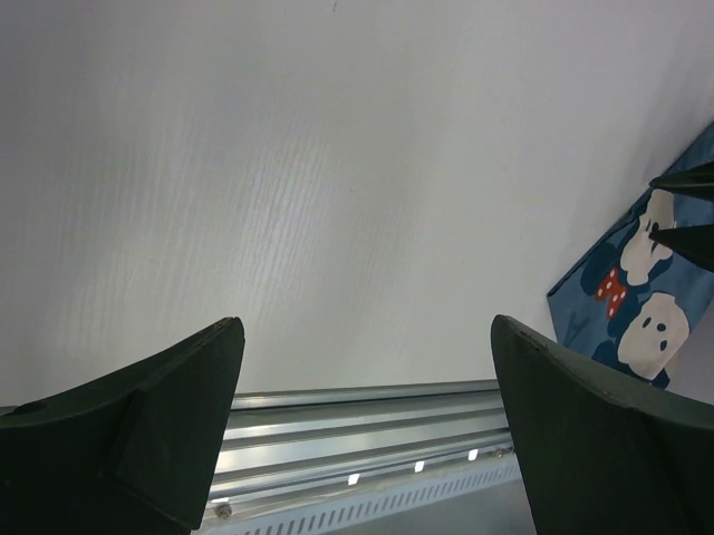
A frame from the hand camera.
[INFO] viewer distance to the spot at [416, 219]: 36 cm
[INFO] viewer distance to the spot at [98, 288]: 25 cm
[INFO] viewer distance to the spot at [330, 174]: 30 cm
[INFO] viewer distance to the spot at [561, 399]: 9 cm
